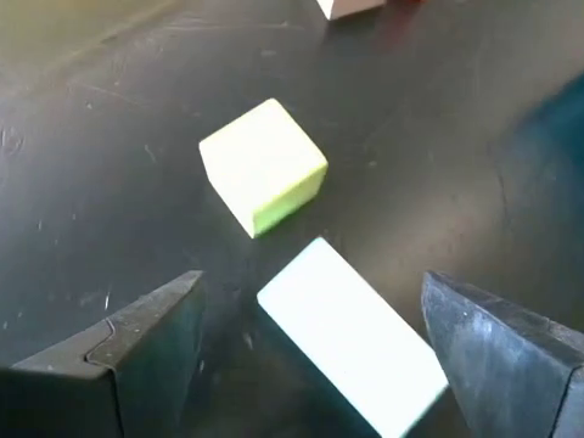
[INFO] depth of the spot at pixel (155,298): 83 millimetres
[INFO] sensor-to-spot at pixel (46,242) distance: 139 millimetres
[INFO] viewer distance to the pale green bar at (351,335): 124 millimetres
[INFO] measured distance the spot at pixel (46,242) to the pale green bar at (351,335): 112 millimetres
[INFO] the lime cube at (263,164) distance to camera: 121 millimetres
